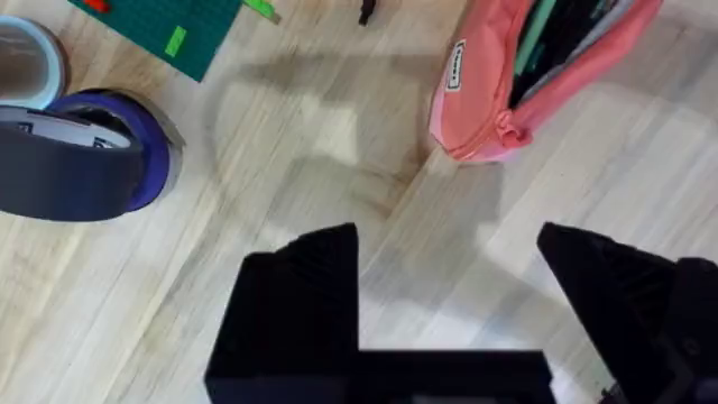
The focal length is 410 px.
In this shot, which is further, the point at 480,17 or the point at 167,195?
the point at 167,195

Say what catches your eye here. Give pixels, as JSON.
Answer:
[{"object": "bag", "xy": [527, 79]}]

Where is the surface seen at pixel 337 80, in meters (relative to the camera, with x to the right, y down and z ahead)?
(-0.016, -0.108, 0.351)

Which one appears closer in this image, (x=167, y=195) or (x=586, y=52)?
(x=586, y=52)

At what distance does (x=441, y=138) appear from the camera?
0.339 m

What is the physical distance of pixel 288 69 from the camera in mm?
349

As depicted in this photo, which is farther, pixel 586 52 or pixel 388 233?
pixel 388 233

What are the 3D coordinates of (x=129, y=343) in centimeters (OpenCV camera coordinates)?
(-22.2, 13.5, 40.1)

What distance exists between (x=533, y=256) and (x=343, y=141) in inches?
8.17

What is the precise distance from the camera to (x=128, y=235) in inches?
14.92

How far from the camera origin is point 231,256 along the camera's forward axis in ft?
1.258

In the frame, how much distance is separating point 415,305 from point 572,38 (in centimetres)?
26.1

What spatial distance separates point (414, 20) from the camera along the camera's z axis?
342mm

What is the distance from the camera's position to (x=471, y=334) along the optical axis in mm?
401

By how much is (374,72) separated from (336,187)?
0.106 m

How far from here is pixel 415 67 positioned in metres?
0.350

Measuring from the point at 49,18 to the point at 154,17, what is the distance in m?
0.088

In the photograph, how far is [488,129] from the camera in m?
0.282
